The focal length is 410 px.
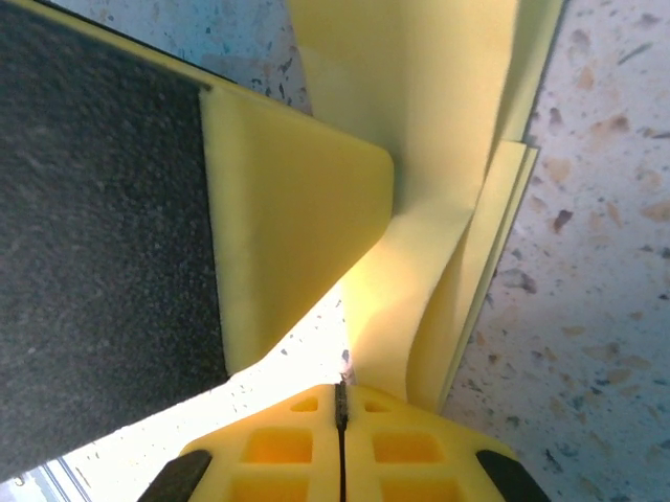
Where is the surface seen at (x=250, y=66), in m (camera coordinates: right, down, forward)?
(-0.019, -0.042, 0.090)

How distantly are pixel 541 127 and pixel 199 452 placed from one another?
0.072 m

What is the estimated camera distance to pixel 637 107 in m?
0.055

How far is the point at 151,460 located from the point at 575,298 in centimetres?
17.0

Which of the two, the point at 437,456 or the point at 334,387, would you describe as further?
the point at 334,387

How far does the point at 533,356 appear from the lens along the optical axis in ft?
0.229

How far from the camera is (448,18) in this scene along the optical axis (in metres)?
0.062

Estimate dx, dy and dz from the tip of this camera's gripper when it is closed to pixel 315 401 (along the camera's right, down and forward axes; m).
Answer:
(-0.006, -0.005, -0.011)

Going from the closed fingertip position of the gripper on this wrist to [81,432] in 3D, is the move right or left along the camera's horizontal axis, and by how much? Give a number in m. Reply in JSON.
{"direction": "left", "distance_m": 0.033}

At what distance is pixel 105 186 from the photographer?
0.040 m

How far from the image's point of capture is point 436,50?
0.064 m

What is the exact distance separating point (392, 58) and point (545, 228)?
3.8cm

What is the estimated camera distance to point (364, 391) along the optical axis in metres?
0.085

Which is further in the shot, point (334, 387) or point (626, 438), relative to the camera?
point (334, 387)

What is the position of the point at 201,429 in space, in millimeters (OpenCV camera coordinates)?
(-45, 58, 137)

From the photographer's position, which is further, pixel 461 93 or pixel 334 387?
pixel 334 387

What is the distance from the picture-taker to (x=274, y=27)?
0.275 ft

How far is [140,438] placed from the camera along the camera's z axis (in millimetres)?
165

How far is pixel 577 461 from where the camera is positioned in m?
0.070

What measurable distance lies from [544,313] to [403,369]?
0.030 metres

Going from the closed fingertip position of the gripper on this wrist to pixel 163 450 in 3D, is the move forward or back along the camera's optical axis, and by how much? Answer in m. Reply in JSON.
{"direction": "forward", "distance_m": 0.063}

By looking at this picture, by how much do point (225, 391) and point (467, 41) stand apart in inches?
4.34

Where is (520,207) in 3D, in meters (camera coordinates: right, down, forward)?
(0.030, -0.008, 0.066)

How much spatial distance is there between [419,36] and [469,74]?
11 millimetres

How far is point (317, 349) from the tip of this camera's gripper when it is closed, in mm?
14
